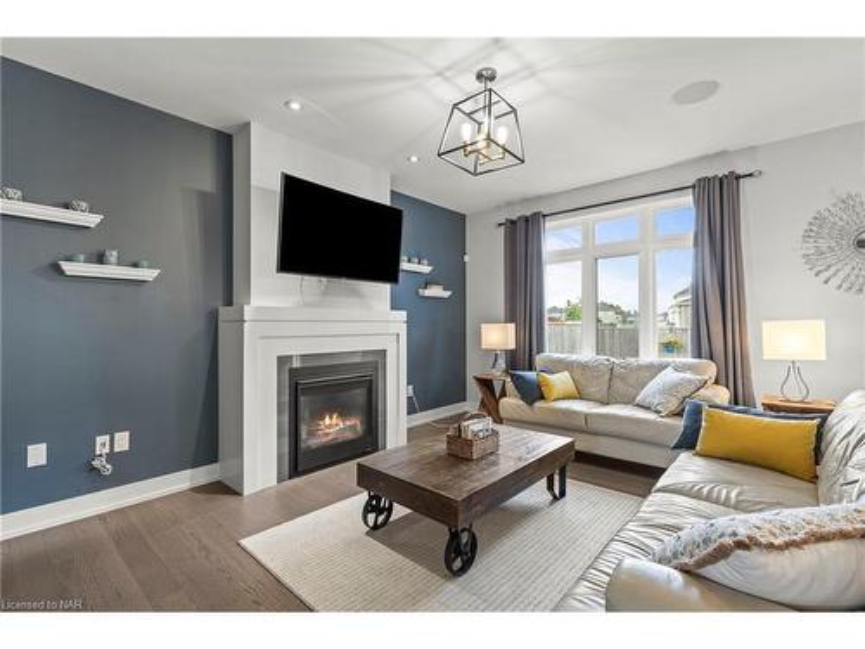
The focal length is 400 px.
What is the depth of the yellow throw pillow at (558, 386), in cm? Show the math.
Edge pixels: (539, 386), (576, 386)
True size ≈ 34.9 cm
Apparent size = 576 − 539 = 37 px
Distance from the camera = focal length × true size / apparent size = 400 × 34.9 / 37 = 377.3 cm
